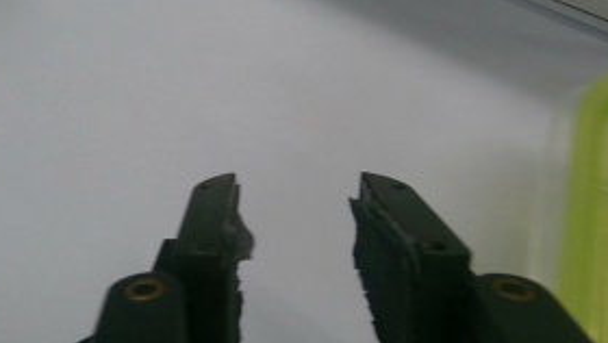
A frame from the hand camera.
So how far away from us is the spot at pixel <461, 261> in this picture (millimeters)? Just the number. 76
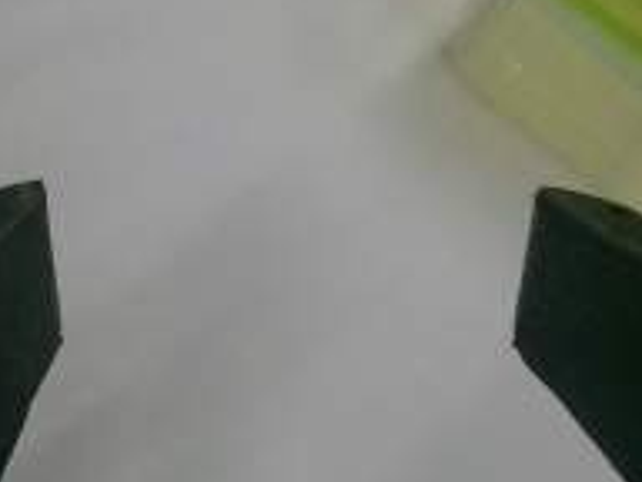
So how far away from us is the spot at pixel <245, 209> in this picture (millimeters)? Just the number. 180
